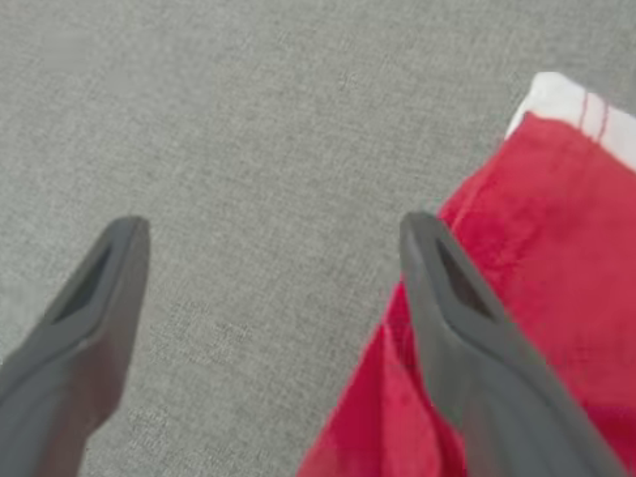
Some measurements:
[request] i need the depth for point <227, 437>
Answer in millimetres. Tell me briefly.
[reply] The depth of point <227, 437> is 198 millimetres.
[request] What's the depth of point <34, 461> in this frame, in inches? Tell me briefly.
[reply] The estimated depth of point <34, 461> from the camera is 2.6 inches.
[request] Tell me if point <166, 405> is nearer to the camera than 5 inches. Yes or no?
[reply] no
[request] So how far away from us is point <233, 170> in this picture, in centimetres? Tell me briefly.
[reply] From the lens, point <233, 170> is about 23.7 centimetres away.
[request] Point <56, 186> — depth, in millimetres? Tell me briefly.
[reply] Looking through the camera, point <56, 186> is about 257 millimetres away.
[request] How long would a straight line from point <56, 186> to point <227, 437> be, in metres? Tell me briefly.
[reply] The direct distance between point <56, 186> and point <227, 437> works out to 0.129 metres.
